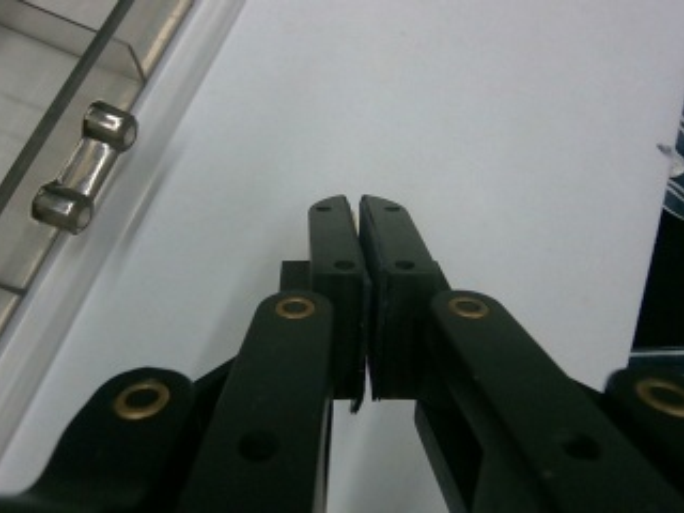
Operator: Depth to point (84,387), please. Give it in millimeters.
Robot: 118 millimeters.
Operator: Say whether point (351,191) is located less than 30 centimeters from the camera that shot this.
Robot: Yes.
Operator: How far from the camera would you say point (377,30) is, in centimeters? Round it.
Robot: 16 centimeters.
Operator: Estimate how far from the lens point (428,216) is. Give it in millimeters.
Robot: 141 millimeters.
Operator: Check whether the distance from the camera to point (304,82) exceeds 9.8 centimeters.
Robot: Yes.
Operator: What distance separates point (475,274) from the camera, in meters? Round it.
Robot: 0.14 meters.
